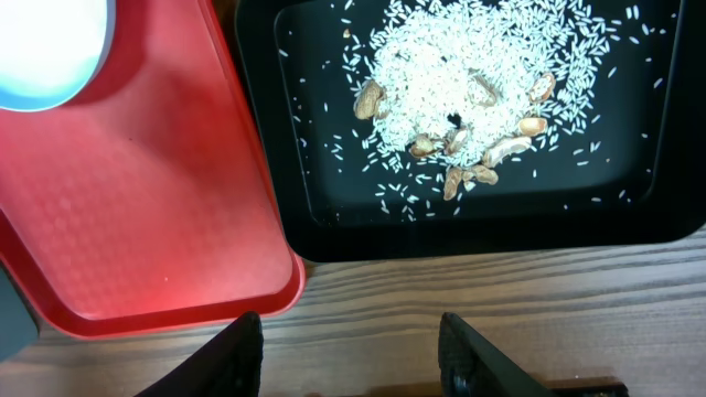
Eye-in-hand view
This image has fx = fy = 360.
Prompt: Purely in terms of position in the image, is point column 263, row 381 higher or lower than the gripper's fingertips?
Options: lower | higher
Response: lower

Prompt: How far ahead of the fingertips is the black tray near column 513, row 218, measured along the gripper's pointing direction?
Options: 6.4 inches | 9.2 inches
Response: 6.4 inches

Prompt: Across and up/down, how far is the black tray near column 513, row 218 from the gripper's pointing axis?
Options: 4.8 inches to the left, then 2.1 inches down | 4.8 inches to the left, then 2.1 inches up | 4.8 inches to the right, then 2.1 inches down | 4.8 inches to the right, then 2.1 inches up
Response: 4.8 inches to the right, then 2.1 inches down

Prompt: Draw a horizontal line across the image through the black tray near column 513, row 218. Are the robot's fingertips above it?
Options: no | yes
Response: no

